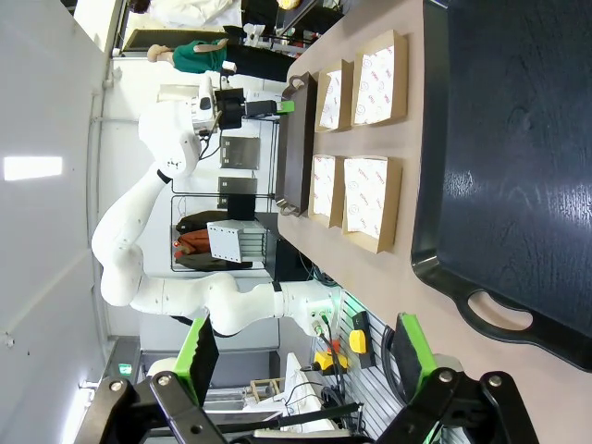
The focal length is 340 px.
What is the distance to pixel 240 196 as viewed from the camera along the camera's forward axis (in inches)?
99.11

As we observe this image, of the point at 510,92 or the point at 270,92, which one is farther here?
the point at 270,92

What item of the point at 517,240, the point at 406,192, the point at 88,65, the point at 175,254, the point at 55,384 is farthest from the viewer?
the point at 175,254

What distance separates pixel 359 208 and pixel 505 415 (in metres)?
0.502

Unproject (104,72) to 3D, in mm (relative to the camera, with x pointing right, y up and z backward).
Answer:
(-2531, 2067, -3550)

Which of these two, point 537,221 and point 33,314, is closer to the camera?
point 537,221

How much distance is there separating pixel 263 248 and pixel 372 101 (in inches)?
66.05

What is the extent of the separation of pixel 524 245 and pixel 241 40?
3324 millimetres

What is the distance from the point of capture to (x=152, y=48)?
8.415 feet

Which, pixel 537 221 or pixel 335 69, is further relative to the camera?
pixel 335 69

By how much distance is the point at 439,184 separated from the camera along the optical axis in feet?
1.253

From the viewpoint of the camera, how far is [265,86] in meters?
4.107

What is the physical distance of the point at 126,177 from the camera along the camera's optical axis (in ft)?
12.923

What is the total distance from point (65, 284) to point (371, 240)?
357.9 centimetres

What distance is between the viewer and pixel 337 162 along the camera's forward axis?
64.2 cm

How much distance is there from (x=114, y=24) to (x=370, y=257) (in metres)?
4.692

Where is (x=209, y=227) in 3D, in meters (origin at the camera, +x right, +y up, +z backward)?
(-0.589, 0.021, -2.206)

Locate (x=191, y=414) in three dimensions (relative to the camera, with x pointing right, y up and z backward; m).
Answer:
(-0.029, -0.051, -0.081)

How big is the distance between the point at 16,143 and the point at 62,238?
4.297ft

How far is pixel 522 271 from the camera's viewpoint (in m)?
0.267

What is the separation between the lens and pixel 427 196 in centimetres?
38.9

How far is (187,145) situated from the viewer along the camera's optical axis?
69.0 centimetres

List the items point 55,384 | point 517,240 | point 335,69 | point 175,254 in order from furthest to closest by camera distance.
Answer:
point 175,254
point 55,384
point 335,69
point 517,240
